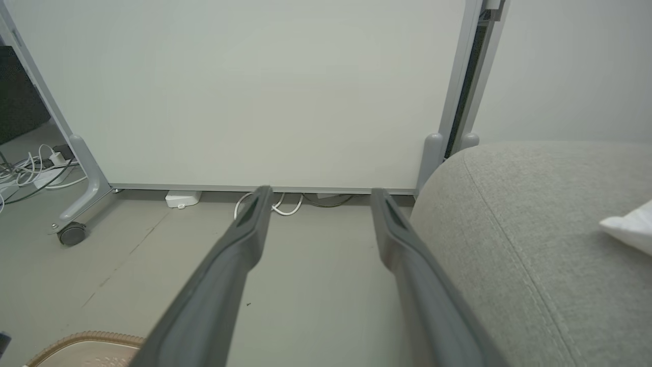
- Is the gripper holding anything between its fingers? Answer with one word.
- No
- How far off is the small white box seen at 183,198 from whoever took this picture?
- 777 millimetres
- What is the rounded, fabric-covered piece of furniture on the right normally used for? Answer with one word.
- Sitting
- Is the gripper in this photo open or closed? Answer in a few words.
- It is open
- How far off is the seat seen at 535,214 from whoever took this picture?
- 203 millimetres
